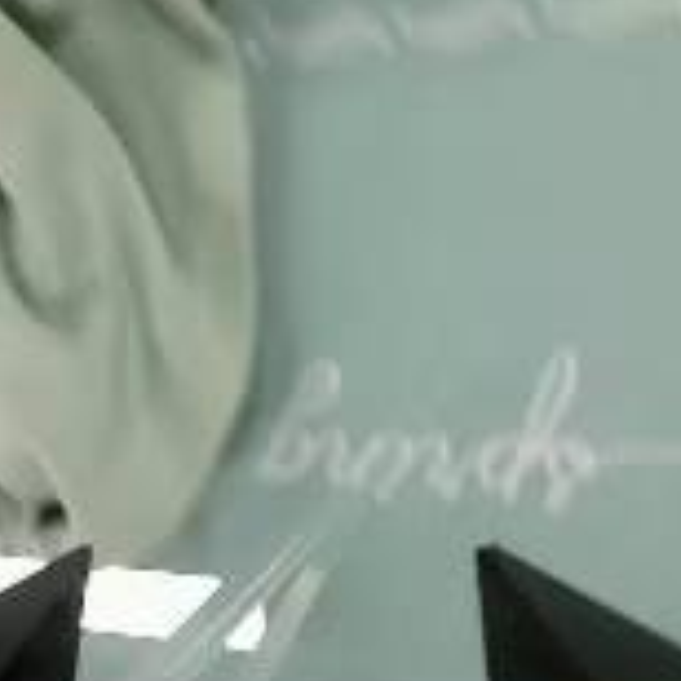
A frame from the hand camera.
Does the gap between the lens and the spot at pixel x=603, y=470 exceed 10 centimeters? Yes
how far away is the spot at pixel x=245, y=126 from the spot at pixel x=603, y=470 14.0 centimeters
Give the 3D distance separating the spot at pixel x=316, y=355 and the spot at pixel x=652, y=289. 9.8 centimeters
What depth does the camera see the spot at pixel x=320, y=338 at? 30.4 centimeters
what is distance between the spot at pixel x=320, y=338 and the spot at pixel x=413, y=386 3.2 centimeters
What is the depth value of the spot at pixel x=254, y=152? 29.6 centimeters
What is the distance between the camera and the spot at pixel x=652, y=289? 26.2 centimeters
Let me know the depth of the spot at pixel x=245, y=126. 29.4 centimeters
